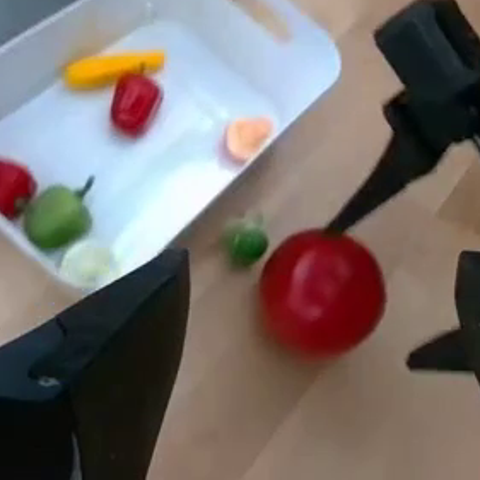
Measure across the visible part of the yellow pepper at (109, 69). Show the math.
Physical size ≈ 6.2 cm
Edge pixels: (63, 76), (163, 63)
Apparent size = sqrt((163 - 63)^2 + (76 - 63)^2) = 101 px
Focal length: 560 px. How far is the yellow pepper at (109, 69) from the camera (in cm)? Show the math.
Depth = focal length * physical size / apparent size = 560 * 6.2 / 101 = 34.4 cm
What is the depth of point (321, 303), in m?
0.281
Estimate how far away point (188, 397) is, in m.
0.295
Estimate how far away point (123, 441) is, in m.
0.074
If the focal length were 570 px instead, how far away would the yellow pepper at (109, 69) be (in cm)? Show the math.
Depth = focal length * physical size / apparent size = 570 * 6.2 / 101 = 35.0 cm
